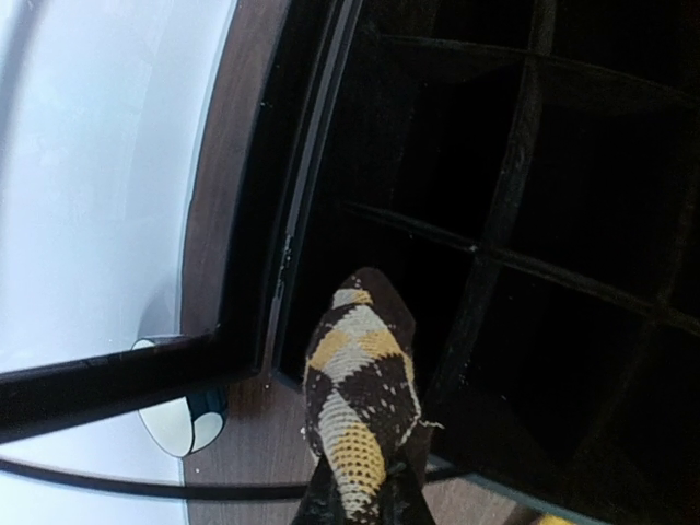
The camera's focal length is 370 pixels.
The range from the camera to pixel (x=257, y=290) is 16.9 cm.
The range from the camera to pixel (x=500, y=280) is 19.0 cm.
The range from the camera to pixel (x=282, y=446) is 29.2 cm.
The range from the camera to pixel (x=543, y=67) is 12.4 cm.
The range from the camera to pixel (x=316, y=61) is 14.5 cm.
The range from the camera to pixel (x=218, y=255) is 30.6 cm.
